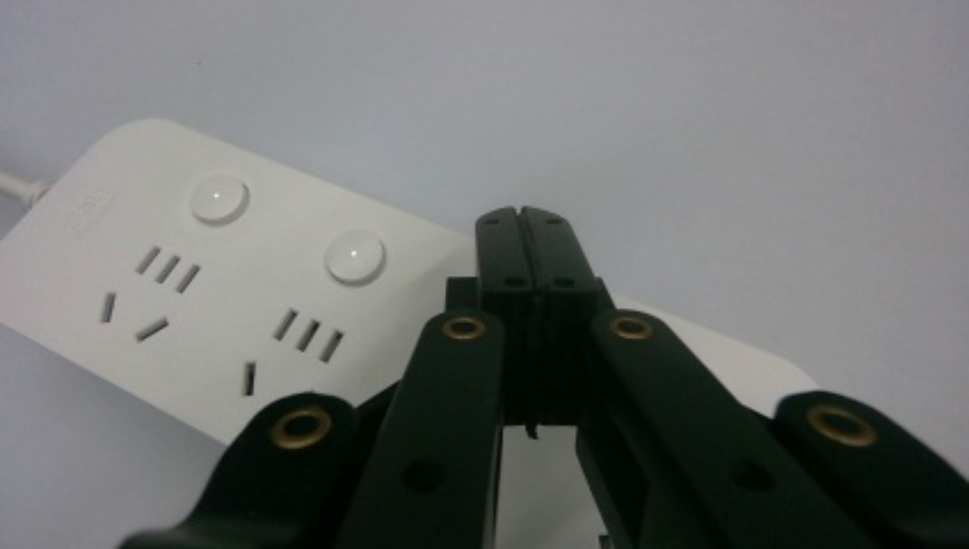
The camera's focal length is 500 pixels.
Question: What does the round button at (355, 252) measure across, in inches?
Answer: 0.6 inches

Question: What distance separates the white power strip at (229, 284) from the camera?
A. 1.9 inches
B. 3.0 inches
C. 1.2 inches
D. 4.7 inches
Answer: D

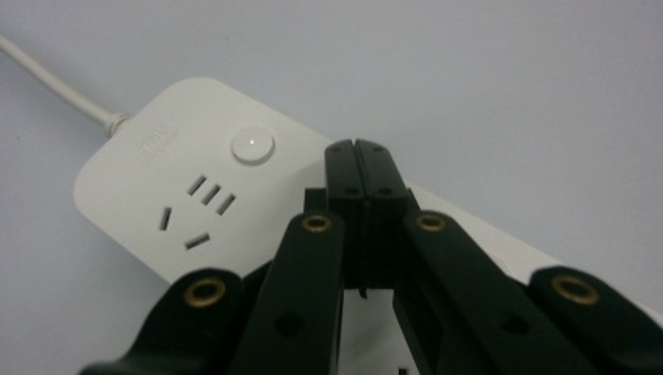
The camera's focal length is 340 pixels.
Question: What distance separates the round button from the camera?
A. 4.6 inches
B. 8.4 inches
C. 2.5 inches
Answer: A

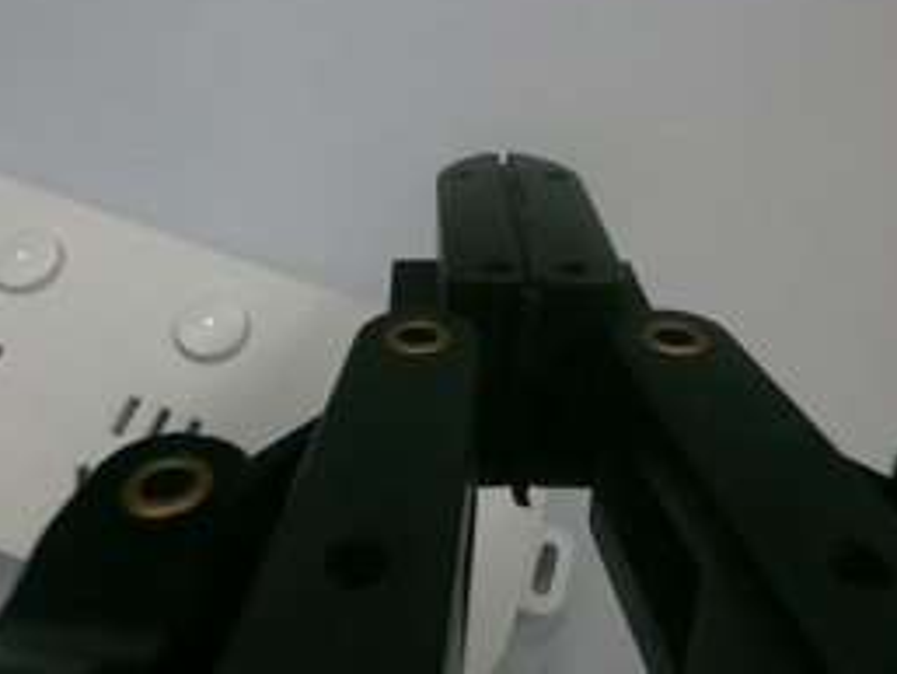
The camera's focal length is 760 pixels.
Question: What distance separates the round button at (211, 326) from the camera?
A. 1.3 inches
B. 2.2 inches
C. 6.0 inches
D. 3.6 inches
Answer: C

